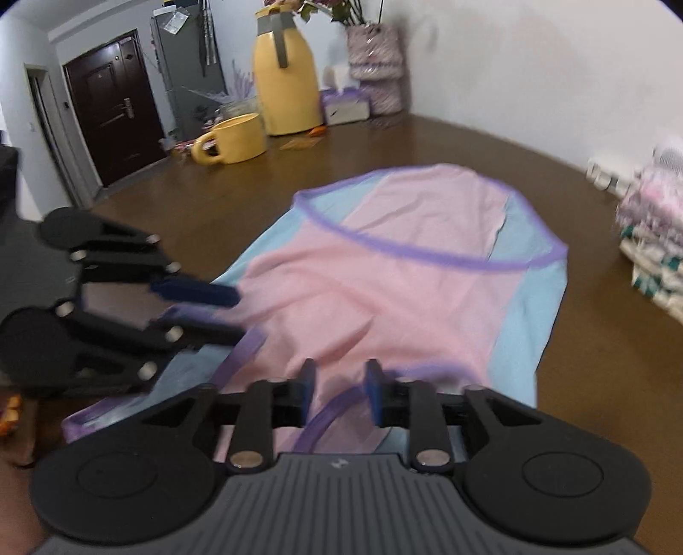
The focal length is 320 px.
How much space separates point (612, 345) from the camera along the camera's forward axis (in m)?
0.17

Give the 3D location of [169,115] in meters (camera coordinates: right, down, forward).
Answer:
(-2.287, -2.320, 3.312)

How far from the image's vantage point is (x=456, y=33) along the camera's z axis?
455mm

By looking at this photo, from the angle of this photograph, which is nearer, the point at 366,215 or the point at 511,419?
the point at 511,419

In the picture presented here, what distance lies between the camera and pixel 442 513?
0.134ft

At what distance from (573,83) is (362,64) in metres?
0.46

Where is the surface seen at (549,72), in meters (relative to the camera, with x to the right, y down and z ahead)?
(0.344, -0.360, 0.350)

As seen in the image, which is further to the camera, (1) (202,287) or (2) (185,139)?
(2) (185,139)

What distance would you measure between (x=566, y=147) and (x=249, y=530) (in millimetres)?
602

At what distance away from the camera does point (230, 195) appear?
427 millimetres

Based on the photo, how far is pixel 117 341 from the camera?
0.13m

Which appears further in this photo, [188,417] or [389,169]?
[389,169]

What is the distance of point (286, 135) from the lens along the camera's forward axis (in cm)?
62.9

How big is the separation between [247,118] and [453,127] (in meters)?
0.41

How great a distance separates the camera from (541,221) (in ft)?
0.95

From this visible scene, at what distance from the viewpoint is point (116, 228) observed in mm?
164

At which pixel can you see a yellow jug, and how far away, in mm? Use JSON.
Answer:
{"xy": [284, 73], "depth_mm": 535}

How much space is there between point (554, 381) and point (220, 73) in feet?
10.25
